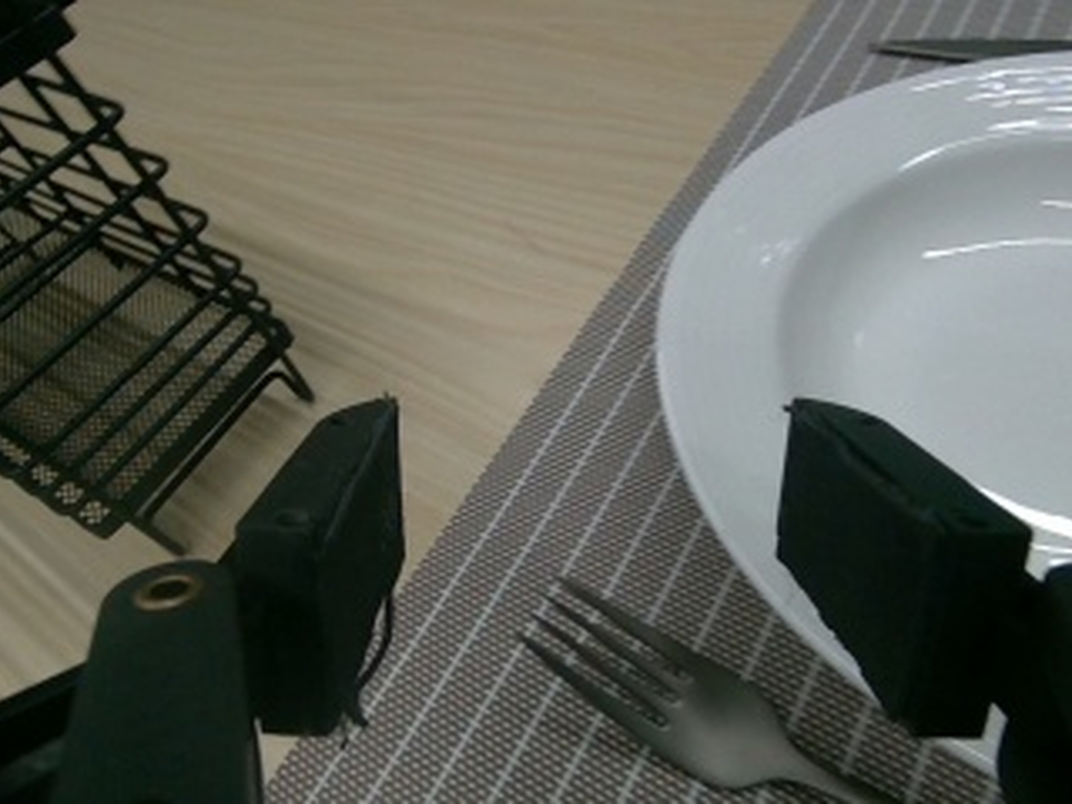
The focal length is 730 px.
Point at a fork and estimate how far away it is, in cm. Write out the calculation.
Pixel: (705, 718)
Opposite edges: (670, 761), (729, 672)
Span in the image = √((729 - 670)² + (761 - 672)²) = 107 px
Physical span ≈ 2.4 cm
Distance = focal length × physical span / span in the image = 730 × 2.4 / 107 = 16.4 cm
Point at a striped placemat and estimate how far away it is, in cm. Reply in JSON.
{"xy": [581, 510], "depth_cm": 20.2}
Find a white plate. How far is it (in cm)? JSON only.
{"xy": [956, 269], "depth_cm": 21.4}
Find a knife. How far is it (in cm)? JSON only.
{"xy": [946, 48], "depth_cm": 28.2}
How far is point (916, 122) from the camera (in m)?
0.22
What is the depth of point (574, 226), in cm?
27.2
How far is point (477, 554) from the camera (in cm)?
20.1
